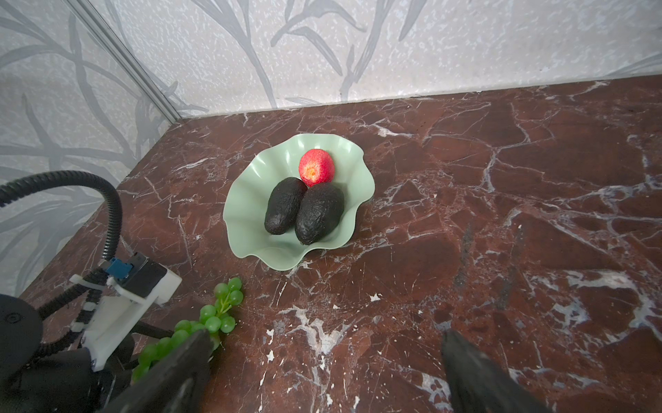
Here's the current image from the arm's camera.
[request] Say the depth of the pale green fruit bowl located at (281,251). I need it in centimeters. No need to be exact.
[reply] 33 cm
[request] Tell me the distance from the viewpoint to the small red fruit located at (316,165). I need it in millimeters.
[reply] 350 mm
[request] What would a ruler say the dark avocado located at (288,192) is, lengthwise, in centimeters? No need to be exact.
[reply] 9 cm
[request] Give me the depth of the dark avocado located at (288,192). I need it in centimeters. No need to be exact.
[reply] 35 cm
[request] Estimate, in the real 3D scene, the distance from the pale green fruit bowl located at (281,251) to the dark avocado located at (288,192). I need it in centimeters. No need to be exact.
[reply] 8 cm
